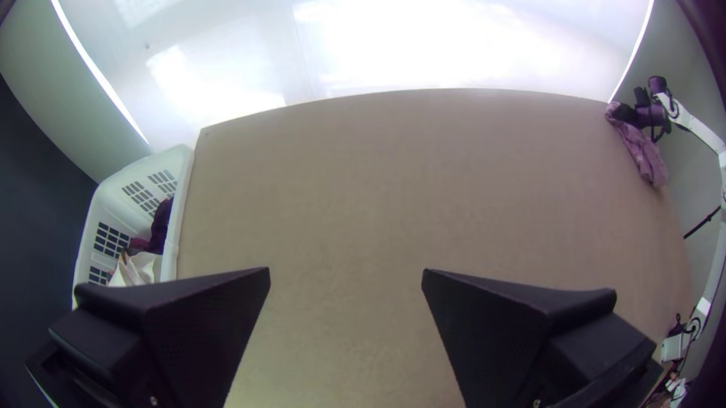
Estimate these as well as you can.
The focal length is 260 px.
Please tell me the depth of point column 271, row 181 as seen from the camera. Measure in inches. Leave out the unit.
15.5
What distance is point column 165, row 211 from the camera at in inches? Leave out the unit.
21.1
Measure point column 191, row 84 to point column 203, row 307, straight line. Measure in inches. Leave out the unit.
30.0
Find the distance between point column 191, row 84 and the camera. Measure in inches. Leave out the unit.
23.1
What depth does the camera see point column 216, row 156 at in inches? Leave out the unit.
17.2
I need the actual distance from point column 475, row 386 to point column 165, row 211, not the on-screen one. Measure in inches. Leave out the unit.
26.8
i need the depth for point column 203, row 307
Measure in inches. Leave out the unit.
2.4
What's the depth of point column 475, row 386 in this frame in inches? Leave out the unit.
2.4
